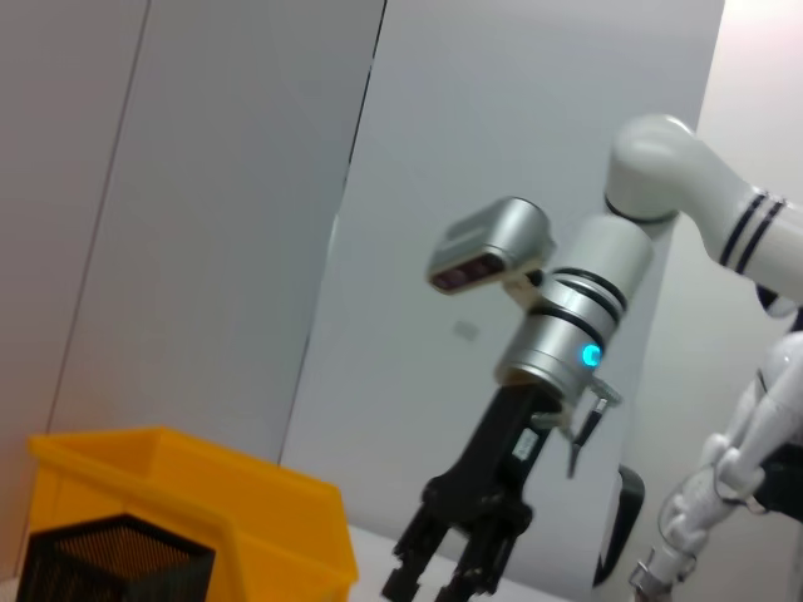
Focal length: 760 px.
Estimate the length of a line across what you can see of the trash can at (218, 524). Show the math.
Actual size: about 24.5 cm
Edge pixels: (39, 465), (357, 571)
Size in pixels = sqrt((357 - 39)^2 + (571 - 465)^2) = 335 px
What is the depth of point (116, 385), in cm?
65.3
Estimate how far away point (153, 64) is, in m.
0.613
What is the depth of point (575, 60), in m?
0.910
